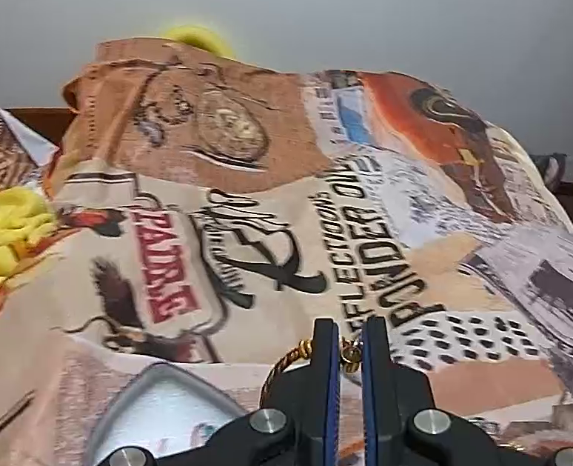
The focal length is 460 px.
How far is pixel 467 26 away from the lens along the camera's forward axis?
1443mm

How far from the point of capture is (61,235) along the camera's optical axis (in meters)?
0.343

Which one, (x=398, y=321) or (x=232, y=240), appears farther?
(x=232, y=240)

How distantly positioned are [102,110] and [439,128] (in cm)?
56.7

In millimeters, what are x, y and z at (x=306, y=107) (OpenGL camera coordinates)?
(35, 232, -819)

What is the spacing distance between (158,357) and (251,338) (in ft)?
0.224

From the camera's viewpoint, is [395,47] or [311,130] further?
[395,47]

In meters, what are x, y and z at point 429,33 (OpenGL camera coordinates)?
(0.494, 0.712, -1.452)

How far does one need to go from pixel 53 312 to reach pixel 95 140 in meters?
0.325

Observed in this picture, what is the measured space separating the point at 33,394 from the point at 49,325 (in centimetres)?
5.4

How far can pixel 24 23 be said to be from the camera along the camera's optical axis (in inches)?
48.07

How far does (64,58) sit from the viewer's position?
132.8cm

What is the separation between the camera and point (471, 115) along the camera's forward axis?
0.805 metres

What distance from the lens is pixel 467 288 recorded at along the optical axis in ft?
1.083

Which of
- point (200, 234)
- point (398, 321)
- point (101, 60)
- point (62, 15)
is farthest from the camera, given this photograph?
point (62, 15)

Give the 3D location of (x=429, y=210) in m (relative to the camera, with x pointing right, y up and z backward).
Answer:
(0.147, 0.024, -0.454)

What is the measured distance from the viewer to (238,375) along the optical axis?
293 millimetres

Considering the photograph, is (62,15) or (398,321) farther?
(62,15)

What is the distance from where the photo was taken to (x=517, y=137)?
5.795 feet

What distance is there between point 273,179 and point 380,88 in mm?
371

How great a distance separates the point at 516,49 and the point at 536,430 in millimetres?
1705

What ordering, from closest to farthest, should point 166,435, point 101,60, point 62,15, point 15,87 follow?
point 166,435
point 101,60
point 62,15
point 15,87

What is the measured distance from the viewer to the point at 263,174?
63.3cm
